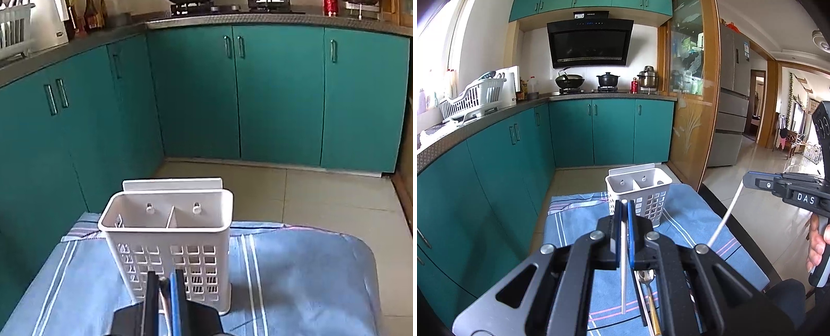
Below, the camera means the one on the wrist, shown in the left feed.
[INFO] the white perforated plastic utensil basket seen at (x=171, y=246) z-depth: 34.2 centimetres
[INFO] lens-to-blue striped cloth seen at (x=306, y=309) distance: 39.5 centimetres
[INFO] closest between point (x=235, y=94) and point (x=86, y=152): Point (x=86, y=152)
